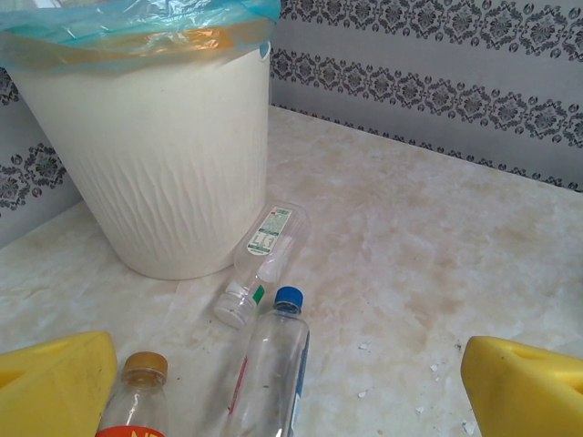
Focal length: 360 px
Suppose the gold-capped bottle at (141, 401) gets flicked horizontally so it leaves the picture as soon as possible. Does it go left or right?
left
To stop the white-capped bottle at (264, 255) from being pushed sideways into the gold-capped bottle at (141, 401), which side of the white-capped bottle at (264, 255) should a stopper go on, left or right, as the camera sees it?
left
